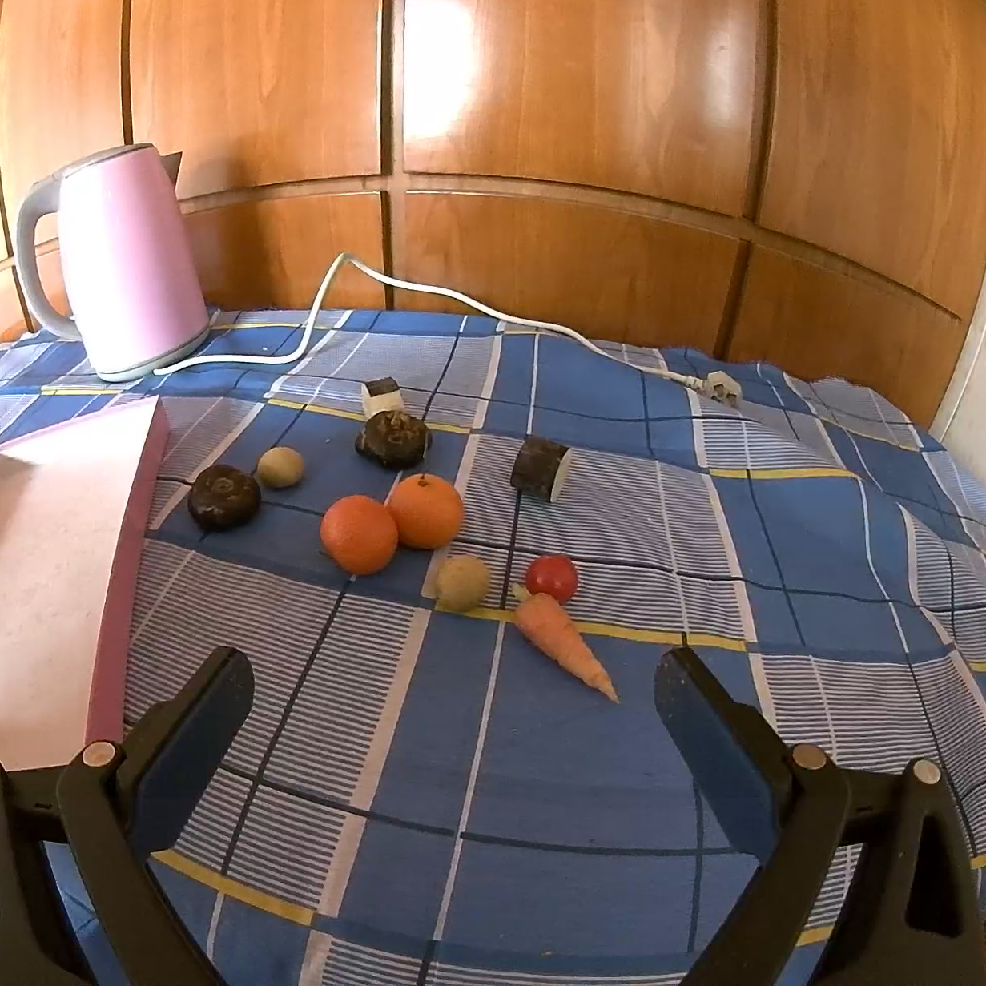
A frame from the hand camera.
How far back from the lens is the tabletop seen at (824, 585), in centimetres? around 24.4 centimetres
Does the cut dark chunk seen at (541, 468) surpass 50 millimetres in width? no
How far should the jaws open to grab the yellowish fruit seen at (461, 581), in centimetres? around 2.6 centimetres
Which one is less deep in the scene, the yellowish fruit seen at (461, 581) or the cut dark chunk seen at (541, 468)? the yellowish fruit
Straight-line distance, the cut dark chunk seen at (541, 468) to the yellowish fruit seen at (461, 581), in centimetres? around 9.3 centimetres
